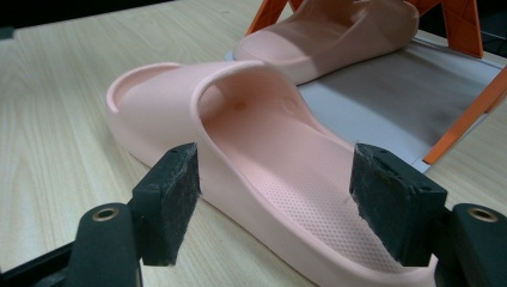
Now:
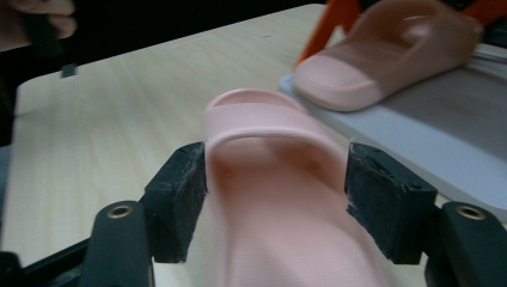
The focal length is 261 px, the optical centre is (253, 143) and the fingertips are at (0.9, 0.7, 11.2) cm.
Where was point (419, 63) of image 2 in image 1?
[356, 44]
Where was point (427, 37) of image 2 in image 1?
[363, 19]
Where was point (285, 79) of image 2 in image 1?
[230, 53]
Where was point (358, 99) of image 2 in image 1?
[295, 74]
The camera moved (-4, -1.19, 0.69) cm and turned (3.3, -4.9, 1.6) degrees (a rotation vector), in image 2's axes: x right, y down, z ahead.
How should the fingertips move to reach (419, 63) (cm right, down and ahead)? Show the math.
Match in image 1: (356, 44)
Lens distortion: small
Corrected for the turn = (356, 44) rotated by (-3.3, 4.9, -1.6) degrees = (378, 54)
Disparity in x = 378 - 419 = -41 px
Pixels from centre = 378 - 253 = 125 px
Depth = (focal length × move right - pixels from centre × move ahead) / disparity = (261 × (-4) - 125 × 0.69) / (-41) = (-1044 - 86.25) / (-41) = -1130.25 / (-41) = 27.6 cm
Right of the camera ≈ 17.8 cm
Down from the camera ≈ -8.5 cm
Offset = (right, down, depth) - fingertips = (17.8, -8.5, 27.6) - (0.9, 0.7, 11.2) = (16.9, -9.2, 16.4) cm
If I closed now, would that point be between the fingertips? no
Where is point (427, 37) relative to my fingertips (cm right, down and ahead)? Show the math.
Match in image 1: (363, 19)
Lens distortion: small
Corrected for the turn = (363, 19) rotated by (-3.3, 4.9, -1.6) degrees = (384, 29)
Disparity in x = 384 - 427 = -43 px
Pixels from centre = 384 - 253 = 131 px
Depth = (focal length × move right - pixels from centre × move ahead) / disparity = (261 × (-4) - 131 × 0.69) / (-43) = (-1044 - 90.39) / (-43) = -1134.39 / (-43) = 26.4 cm
Right of the camera ≈ 17.9 cm
Down from the camera ≈ -10.8 cm
Offset = (right, down, depth) - fingertips = (17.9, -10.8, 26.4) - (0.9, 0.7, 11.2) = (17.0, -11.5, 15.2) cm
If I closed now, would that point be between the fingertips? no
